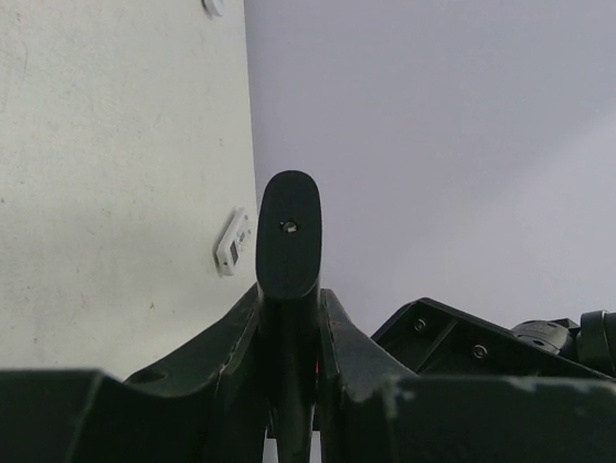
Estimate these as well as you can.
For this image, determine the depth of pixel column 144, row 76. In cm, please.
43.5 centimetres
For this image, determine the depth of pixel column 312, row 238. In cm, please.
9.2 centimetres
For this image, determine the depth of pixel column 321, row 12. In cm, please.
85.4 centimetres
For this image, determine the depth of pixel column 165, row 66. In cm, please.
48.6 centimetres
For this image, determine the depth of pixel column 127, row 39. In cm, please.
41.0 centimetres
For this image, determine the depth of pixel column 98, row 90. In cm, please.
35.8 centimetres
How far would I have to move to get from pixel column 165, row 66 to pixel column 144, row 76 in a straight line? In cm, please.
5.8 centimetres
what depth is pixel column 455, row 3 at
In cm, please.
81.5 centimetres
